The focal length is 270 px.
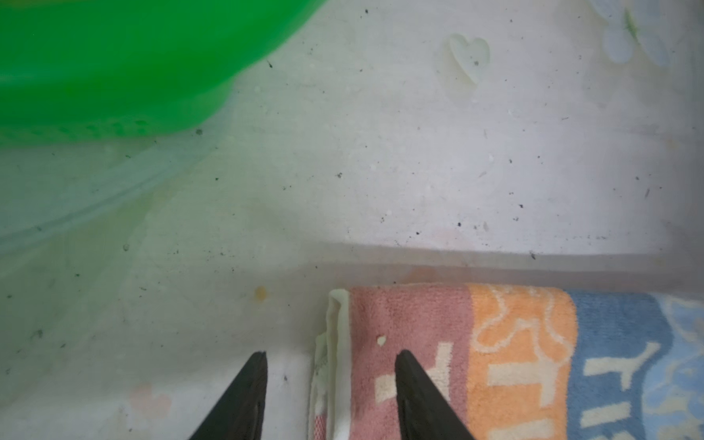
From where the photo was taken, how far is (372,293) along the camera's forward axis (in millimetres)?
119

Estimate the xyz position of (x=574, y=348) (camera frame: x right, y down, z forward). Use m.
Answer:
(0.117, 0.064, 0.152)

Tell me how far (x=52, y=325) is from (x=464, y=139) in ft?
0.736

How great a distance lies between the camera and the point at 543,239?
0.619 ft

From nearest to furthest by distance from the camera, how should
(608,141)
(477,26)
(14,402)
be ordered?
(14,402) < (477,26) < (608,141)

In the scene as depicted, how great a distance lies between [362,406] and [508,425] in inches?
3.25

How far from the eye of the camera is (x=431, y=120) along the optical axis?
6.70 inches

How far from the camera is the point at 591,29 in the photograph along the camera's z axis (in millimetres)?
235

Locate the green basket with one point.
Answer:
(84,49)

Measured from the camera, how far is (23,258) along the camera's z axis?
9.7 centimetres

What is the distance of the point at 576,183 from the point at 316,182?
0.631ft

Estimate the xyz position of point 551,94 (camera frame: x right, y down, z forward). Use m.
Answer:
(0.147, -0.087, 0.209)

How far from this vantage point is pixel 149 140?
0.116 m

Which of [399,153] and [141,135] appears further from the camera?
[399,153]

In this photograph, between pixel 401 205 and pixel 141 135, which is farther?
pixel 401 205

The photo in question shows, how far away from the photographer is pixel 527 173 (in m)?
0.191

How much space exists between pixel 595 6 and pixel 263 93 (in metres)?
0.293

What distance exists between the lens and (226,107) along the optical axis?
0.130 metres
